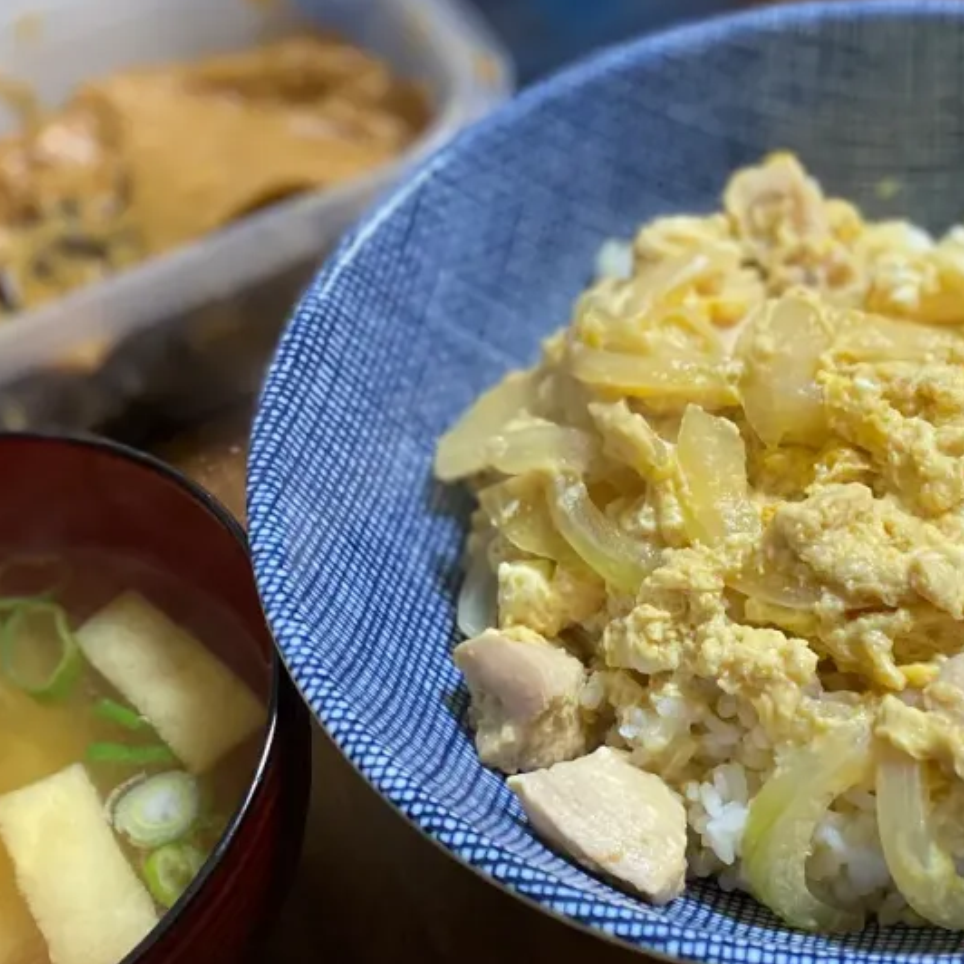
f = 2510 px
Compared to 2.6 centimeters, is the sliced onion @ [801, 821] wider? nope
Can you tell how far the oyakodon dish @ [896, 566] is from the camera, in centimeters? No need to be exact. 38 centimeters
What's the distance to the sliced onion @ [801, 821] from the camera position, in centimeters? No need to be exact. 37 centimeters
